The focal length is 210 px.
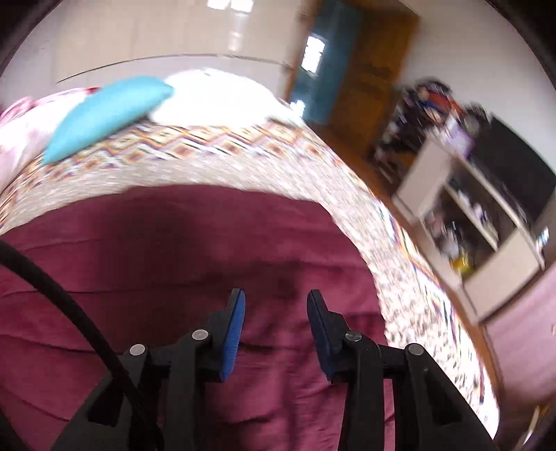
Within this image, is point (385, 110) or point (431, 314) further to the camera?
point (385, 110)

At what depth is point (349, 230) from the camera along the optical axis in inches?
13.67

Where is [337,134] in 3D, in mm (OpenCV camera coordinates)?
(870, -1451, 2620)

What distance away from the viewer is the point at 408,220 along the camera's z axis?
1459 mm

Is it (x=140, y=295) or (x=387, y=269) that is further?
(x=387, y=269)

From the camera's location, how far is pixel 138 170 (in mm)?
350

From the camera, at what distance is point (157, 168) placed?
14.38 inches

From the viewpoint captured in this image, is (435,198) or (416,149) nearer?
(435,198)

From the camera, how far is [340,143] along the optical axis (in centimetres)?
233.8

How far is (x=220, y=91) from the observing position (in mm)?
501

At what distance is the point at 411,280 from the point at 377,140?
7.446ft

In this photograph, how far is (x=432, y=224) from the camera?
1258 millimetres

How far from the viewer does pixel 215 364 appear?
0.061 m

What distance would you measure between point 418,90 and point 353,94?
1.121 meters

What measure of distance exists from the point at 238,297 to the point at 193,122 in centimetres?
60.7

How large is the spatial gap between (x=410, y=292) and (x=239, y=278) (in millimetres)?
271

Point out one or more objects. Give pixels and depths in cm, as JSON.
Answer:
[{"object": "white pillow", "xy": [215, 93], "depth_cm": 49.9}]

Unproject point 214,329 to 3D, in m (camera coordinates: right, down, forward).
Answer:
(-0.024, 0.036, 0.077)
